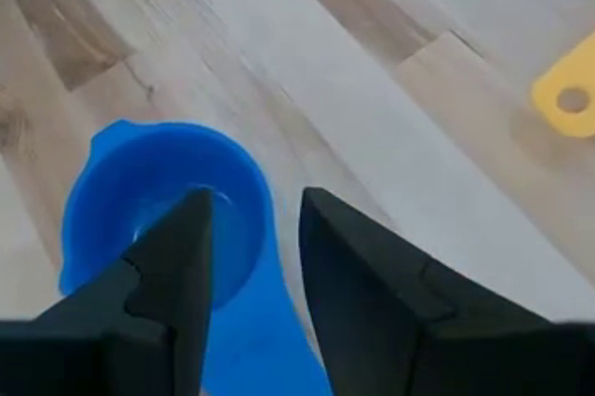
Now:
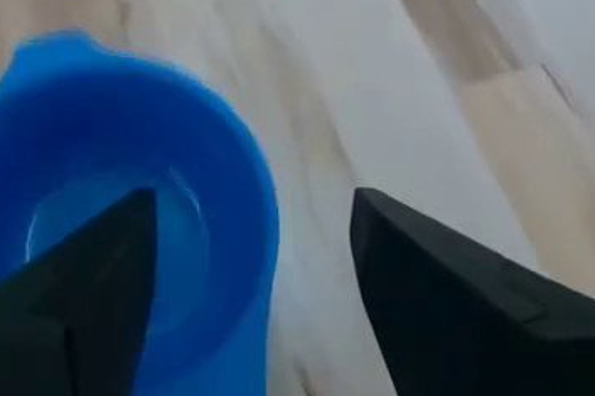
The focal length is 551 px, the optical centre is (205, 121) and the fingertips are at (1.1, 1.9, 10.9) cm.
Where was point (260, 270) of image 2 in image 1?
[264, 236]
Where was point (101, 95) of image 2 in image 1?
[149, 153]
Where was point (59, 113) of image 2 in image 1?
[128, 172]
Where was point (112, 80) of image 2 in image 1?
[151, 142]
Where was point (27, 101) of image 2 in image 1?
[106, 172]
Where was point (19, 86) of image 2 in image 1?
[101, 164]
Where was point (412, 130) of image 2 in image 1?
[367, 110]
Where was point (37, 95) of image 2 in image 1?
[110, 166]
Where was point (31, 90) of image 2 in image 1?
[105, 164]
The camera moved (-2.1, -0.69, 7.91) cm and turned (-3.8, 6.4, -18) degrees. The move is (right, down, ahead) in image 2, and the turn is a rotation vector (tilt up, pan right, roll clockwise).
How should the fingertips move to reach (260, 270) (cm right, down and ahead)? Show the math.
In image 1: (264, 236)
Lens distortion: small
With the camera's turn undone = (264, 236) rotated by (3.8, -6.4, 18) degrees = (171, 202)
Disparity in x = 171 - 260 = -89 px
Pixels from centre = 171 - 205 = -34 px
Depth = (focal length * move right - pixels from centre * move ahead) / disparity = (551 * (-2.1) - (-34) * 7.91) / (-89) = (-1157.1 - (-268.94)) / (-89) = -888.16 / (-89) = 10.0 cm
Right of the camera = (x - centre x) * depth / focal length = (260 - 205) * 10.0 / 551 = 1.0 cm
Down from the camera = (y - centre y) * depth / focal length = (270 - 121) * 10.0 / 551 = 2.7 cm
Offset = (right, down, depth) - fingertips = (1.0, 2.7, 10.0) - (1.1, 1.9, 10.9) = (-0.1, 0.8, -0.9) cm
Between the fingers? yes
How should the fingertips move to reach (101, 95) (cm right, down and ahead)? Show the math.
In image 1: (149, 153)
Lens distortion: small, but the point shifts too little to triangulate reliably
Estimated depth ~ 13.3 cm
Right of the camera = (x - centre x) * depth / focal length = (101 - 205) * 13.3 / 551 = -2.5 cm
Down from the camera = (y - centre y) * depth / focal length = (95 - 121) * 13.3 / 551 = -0.6 cm
Offset = (right, down, depth) - fingertips = (-2.5, -0.6, 13.3) - (1.1, 1.9, 10.9) = (-3.6, -2.5, 2.4) cm
Between the fingers? no
